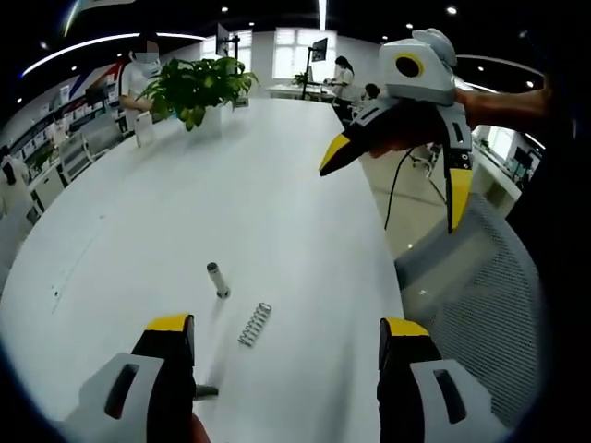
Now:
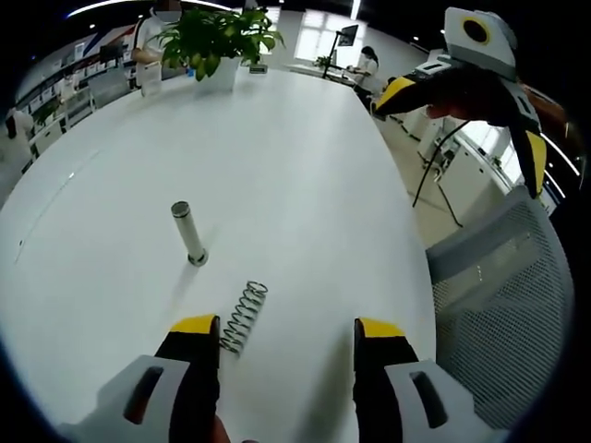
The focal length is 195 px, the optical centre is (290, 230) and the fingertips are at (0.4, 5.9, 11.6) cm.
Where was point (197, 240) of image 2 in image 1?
[222, 281]
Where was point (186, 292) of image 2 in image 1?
[219, 319]
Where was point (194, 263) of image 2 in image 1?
[221, 297]
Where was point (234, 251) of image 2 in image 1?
[247, 285]
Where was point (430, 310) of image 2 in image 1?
[399, 312]
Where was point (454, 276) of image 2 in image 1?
[421, 278]
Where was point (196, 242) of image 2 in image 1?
[222, 282]
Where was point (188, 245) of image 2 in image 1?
[217, 285]
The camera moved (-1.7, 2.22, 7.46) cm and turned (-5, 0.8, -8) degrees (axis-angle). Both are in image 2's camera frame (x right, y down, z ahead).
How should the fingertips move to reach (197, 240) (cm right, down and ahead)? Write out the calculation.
Same point in image 1: (222, 281)
Lens distortion: small
Without the rotation = (222, 281) rotated by (5, -0.8, 8) degrees = (215, 253)
Disparity in x = 215 - 197 = 18 px
Pixels from centre = 215 - 290 = -75 px
Depth = (focal length × move right - pixels from centre × move ahead) / disparity = (195 × (-1.7) - (-75) × 7.46) / 18 = (-331.5 - (-559.5)) / 18 = 228 / 18 = 12.7 cm
Right of the camera ≈ -6.6 cm
Down from the camera ≈ 0.7 cm
From the fingertips = (right, down, depth) - fingertips = (-6.6, 0.7, 12.7) - (0.4, 5.9, 11.6) = (-7.0, -5.2, 1.1) cm
Would closing now pinch that exact spot? no
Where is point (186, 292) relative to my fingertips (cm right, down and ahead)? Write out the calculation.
Same point in image 1: (219, 319)
Lens distortion: large, but it has little effect on this depth
Without the rotation = (219, 319) rotated by (5, -0.8, 8) degrees = (208, 289)
Disparity in x = 208 - 186 = 22 px
Pixels from centre = 208 - 290 = -82 px
Depth = (focal length × move right - pixels from centre × move ahead) / disparity = (195 × (-1.7) - (-82) × 7.46) / 22 = (-331.5 - (-611.72)) / 22 = 280.22 / 22 = 12.7 cm
Right of the camera ≈ -7.8 cm
Down from the camera ≈ 4.7 cm
From the fingertips = (right, down, depth) - fingertips = (-7.8, 4.7, 12.7) - (0.4, 5.9, 11.6) = (-8.2, -1.2, 1.1) cm
Would closing now pinch that exact spot? no
